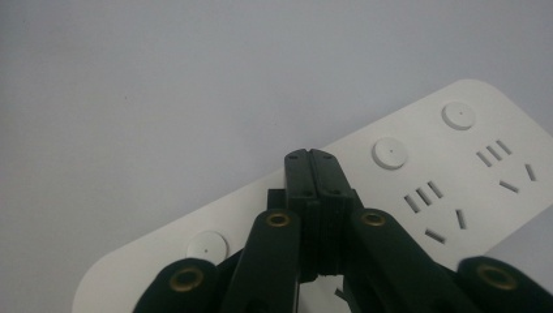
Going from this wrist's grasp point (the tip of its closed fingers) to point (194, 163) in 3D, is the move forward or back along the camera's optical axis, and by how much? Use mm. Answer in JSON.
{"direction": "forward", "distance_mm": 41}

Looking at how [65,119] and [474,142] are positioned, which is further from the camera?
[65,119]

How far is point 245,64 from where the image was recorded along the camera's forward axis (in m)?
0.187

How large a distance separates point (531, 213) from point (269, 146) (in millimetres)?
120

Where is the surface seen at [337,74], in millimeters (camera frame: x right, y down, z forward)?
(40, -53, 186)

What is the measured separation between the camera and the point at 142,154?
0.155 m

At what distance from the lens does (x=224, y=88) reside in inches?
6.99

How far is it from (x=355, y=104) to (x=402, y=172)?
6.8cm

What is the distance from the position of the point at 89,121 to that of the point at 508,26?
0.981ft

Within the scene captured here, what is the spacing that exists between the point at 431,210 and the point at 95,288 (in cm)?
12.7

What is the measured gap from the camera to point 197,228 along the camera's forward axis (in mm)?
107

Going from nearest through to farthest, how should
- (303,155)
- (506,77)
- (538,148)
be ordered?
(303,155) < (538,148) < (506,77)

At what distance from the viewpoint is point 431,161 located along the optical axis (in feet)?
0.404

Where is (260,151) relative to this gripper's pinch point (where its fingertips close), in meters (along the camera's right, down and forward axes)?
(-0.018, -0.009, 0.046)

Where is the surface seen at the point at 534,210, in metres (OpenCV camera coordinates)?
(0.105, 0.022, 0.114)

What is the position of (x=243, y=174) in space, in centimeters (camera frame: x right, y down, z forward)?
(-1.8, 1.0, 15.2)

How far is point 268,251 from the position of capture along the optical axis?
60mm

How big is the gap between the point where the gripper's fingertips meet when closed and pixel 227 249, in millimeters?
39

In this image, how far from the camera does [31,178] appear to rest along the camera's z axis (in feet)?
0.479

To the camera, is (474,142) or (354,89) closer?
(474,142)

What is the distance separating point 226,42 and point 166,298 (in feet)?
0.588

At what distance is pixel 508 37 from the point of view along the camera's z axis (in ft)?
0.684

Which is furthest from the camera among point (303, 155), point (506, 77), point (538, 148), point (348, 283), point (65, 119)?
point (506, 77)

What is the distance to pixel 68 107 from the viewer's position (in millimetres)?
167

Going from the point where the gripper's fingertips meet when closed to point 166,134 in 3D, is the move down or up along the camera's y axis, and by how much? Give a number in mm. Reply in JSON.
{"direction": "up", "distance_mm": 19}

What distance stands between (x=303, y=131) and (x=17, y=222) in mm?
151
